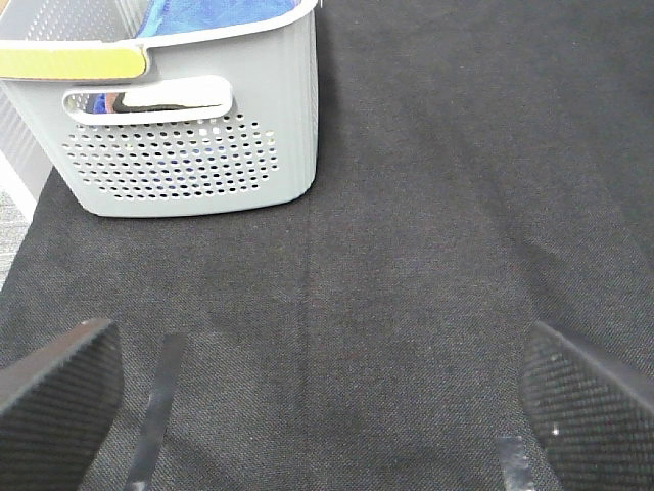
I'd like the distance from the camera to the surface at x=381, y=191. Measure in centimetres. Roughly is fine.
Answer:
It's roughly 48 centimetres from the lens.
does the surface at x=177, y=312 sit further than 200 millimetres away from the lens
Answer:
yes
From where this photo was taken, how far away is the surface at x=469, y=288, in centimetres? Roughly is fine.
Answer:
It's 41 centimetres away.
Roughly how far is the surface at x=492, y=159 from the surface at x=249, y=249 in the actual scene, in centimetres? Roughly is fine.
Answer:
Straight line: 25 centimetres.
